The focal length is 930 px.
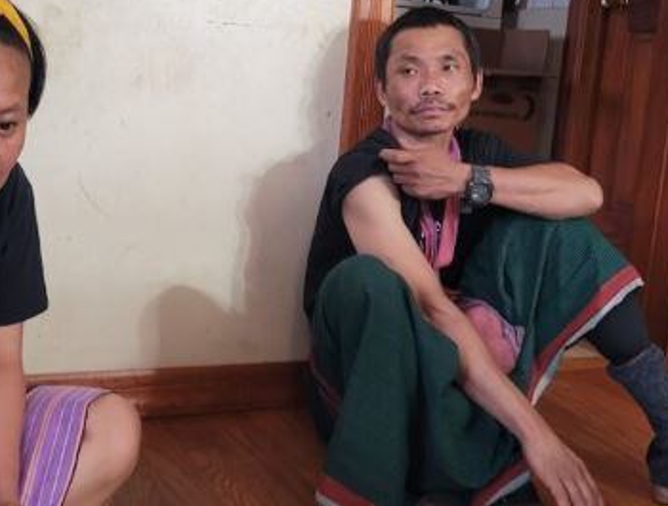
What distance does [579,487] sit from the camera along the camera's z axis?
4.37 feet

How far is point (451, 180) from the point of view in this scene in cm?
148

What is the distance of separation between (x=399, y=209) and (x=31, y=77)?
0.70 metres

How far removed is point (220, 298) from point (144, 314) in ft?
0.48

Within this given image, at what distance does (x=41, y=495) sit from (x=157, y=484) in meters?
0.41

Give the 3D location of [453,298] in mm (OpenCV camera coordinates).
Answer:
(201, 76, 1611)

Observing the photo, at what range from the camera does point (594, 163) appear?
267 centimetres

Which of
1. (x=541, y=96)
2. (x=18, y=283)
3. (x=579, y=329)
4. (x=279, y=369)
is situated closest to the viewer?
(x=18, y=283)

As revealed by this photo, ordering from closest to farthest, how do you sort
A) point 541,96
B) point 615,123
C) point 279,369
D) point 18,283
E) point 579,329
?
point 18,283, point 579,329, point 279,369, point 615,123, point 541,96

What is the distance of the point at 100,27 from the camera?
4.98 feet

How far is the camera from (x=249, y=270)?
1762 millimetres

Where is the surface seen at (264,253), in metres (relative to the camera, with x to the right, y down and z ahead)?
(-0.13, 0.00, 1.77)

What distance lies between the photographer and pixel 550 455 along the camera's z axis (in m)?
1.34

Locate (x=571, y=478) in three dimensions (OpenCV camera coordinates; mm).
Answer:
(323, 306, 1330)

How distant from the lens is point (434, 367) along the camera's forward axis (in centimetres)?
135

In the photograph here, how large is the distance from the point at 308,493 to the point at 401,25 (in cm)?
77

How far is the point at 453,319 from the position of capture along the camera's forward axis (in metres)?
1.40

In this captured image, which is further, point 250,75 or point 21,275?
point 250,75

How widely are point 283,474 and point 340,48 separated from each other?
766 mm

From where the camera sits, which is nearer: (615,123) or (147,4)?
(147,4)

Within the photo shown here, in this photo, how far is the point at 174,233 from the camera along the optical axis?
66.0 inches

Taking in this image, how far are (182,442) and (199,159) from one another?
19.6 inches
